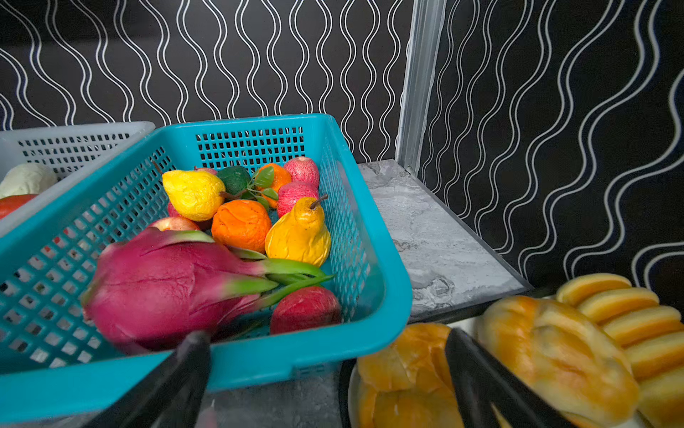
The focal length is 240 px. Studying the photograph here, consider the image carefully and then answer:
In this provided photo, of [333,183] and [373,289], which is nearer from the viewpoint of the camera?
[373,289]

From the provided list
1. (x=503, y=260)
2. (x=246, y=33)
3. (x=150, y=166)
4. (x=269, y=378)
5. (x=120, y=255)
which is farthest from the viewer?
(x=246, y=33)

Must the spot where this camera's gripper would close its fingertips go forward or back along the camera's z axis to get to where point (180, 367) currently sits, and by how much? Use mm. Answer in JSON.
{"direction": "back", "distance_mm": 19}

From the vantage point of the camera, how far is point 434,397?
0.436 feet

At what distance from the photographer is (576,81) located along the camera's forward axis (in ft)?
0.731

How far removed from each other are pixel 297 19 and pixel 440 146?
1.035ft

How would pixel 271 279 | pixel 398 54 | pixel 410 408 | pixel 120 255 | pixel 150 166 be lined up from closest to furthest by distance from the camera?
pixel 410 408, pixel 120 255, pixel 271 279, pixel 150 166, pixel 398 54

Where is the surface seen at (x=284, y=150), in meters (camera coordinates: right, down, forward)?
(-0.076, -0.089, 0.400)

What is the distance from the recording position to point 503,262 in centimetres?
33.3

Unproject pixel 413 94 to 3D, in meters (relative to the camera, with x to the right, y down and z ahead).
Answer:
(0.160, -0.201, 0.455)

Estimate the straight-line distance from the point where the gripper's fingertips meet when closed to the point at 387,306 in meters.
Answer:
0.036

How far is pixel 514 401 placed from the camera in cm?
6.2

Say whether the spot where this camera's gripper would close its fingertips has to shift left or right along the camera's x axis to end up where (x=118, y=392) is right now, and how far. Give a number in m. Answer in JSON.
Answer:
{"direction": "left", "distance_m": 0.080}

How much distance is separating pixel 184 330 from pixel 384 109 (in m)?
0.462

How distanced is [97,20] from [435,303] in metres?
0.548

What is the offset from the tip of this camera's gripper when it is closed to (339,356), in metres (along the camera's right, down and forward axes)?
(0.005, 0.008, 0.006)

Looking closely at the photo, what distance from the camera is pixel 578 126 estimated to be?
0.745 ft

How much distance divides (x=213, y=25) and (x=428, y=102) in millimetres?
381

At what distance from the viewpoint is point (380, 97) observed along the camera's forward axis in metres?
0.468

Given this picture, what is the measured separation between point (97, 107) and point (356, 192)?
45.1 cm

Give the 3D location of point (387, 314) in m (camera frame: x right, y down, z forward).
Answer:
(0.027, 0.047, 0.112)

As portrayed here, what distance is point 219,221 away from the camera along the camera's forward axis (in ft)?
0.851

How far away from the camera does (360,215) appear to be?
0.175 m

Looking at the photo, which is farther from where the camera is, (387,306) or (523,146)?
(523,146)

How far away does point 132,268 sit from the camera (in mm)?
166

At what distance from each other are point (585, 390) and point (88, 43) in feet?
2.043

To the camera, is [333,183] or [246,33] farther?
[246,33]
